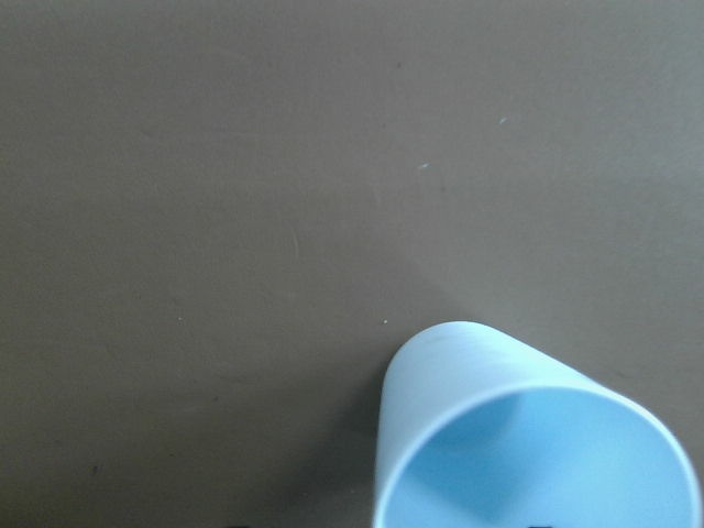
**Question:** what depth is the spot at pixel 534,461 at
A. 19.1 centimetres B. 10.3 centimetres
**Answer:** A

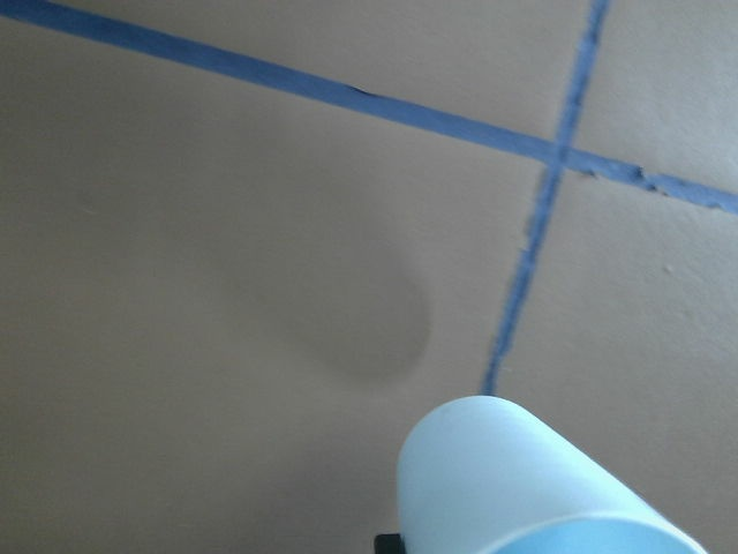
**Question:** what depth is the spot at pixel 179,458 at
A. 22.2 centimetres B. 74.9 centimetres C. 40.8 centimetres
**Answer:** A

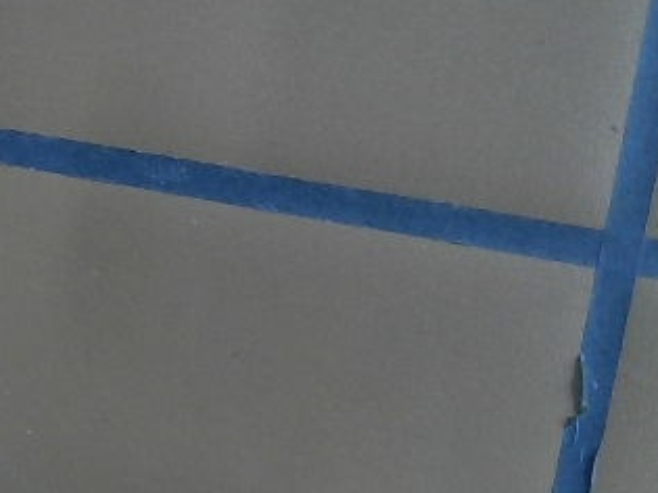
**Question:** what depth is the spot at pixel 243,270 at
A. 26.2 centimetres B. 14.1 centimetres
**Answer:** A

